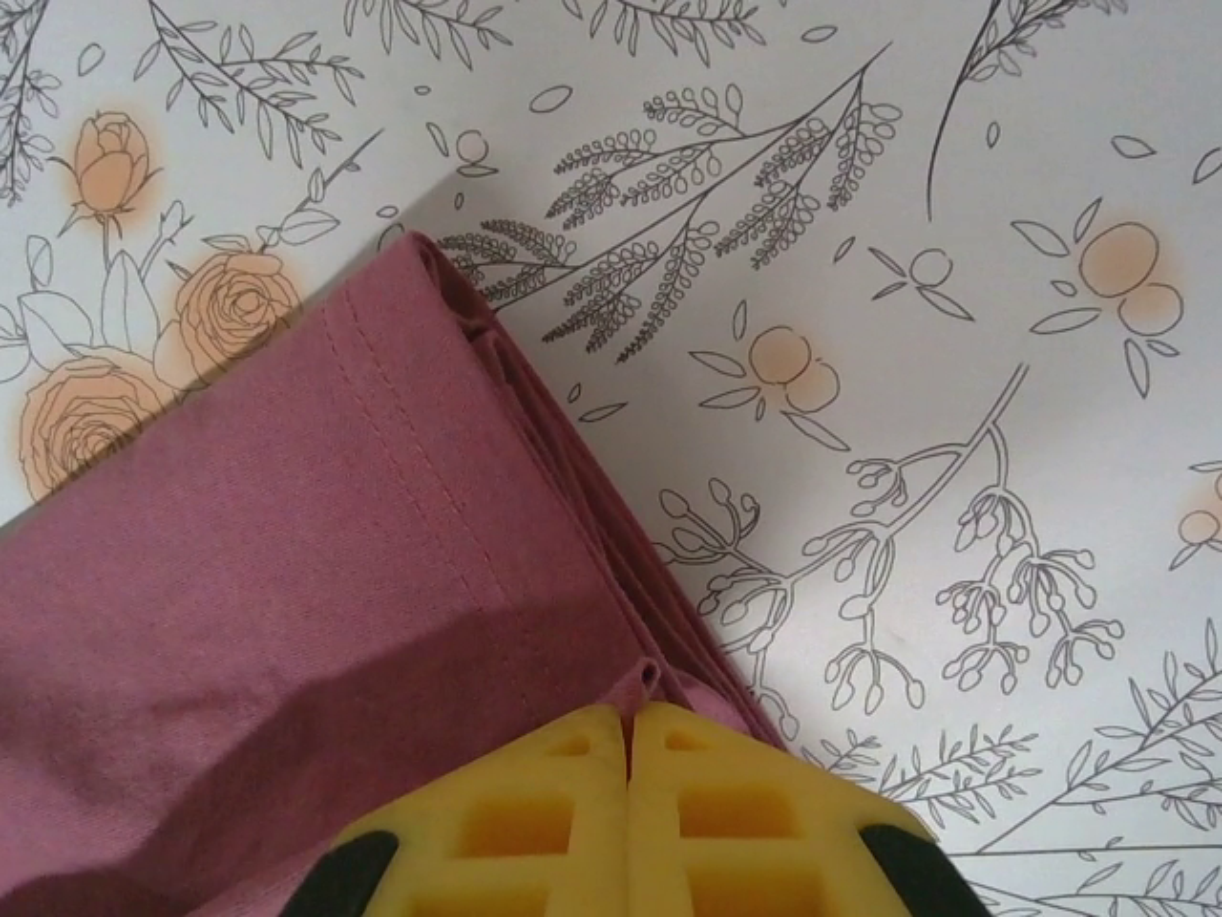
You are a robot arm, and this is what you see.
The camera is 5.3 inches above the table.
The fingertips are 1.9 inches off the table.
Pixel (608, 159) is 0.0 inches above the table.
